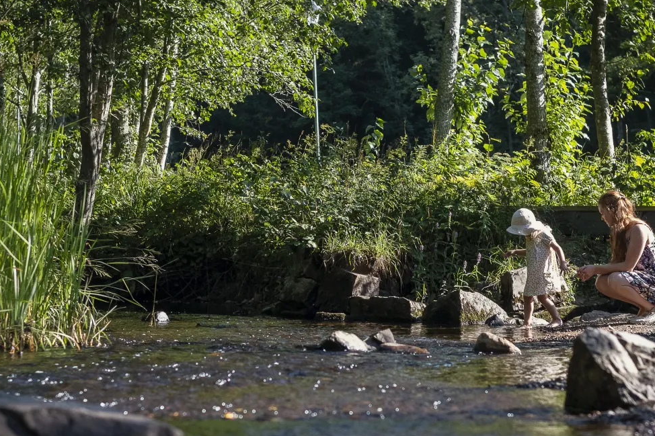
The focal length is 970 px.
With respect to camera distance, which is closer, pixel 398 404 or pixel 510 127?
pixel 398 404

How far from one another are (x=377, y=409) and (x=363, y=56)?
48780mm

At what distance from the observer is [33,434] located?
4.24 metres

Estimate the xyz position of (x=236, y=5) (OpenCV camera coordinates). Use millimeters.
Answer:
(-1915, -4483, 20569)

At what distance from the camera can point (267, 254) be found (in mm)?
14483

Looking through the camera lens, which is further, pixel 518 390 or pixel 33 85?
pixel 33 85

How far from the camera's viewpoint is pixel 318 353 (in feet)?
26.6

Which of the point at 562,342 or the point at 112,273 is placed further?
the point at 112,273

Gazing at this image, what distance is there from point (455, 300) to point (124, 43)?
598 cm

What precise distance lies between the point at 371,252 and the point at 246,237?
256 centimetres

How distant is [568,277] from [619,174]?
229 centimetres

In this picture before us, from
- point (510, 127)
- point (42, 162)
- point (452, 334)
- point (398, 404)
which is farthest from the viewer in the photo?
point (510, 127)

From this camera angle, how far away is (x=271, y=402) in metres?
5.82

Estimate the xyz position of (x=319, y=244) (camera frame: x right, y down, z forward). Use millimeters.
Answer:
(-118, 380, 13775)

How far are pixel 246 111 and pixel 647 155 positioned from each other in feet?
138

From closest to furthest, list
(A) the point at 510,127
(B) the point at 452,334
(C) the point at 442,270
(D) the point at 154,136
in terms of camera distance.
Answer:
1. (B) the point at 452,334
2. (C) the point at 442,270
3. (D) the point at 154,136
4. (A) the point at 510,127

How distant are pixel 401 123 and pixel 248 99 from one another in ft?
35.9

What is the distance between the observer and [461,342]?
9283 mm

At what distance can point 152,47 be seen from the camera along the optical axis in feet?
70.7

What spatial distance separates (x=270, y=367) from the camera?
725cm

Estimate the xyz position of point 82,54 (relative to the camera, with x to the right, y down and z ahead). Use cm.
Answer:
(-288, -192, 1152)

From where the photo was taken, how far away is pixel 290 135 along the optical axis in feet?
178

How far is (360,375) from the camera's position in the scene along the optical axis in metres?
6.89
